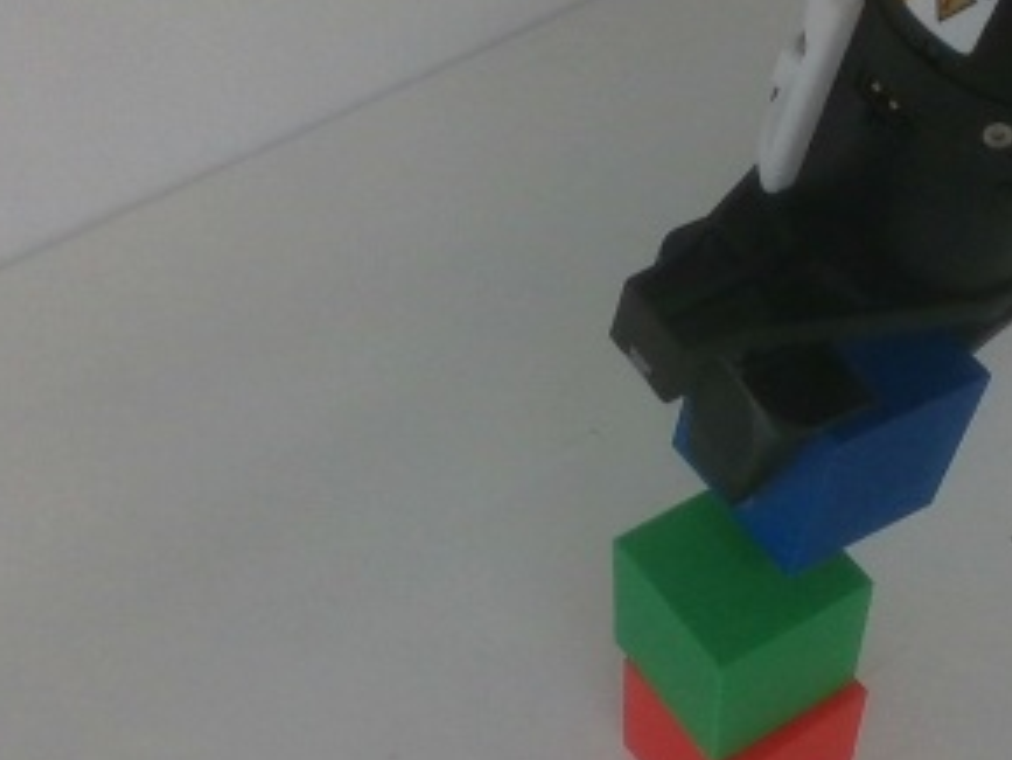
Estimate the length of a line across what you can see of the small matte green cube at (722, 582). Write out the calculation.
True size ≈ 6.9 cm
Endpoints: (670, 512), (815, 706)
Size in the image = √((815 − 670)² + (706 − 512)²) = 242 px
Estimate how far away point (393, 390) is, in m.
0.605
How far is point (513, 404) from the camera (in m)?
0.598
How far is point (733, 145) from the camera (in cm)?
68.6
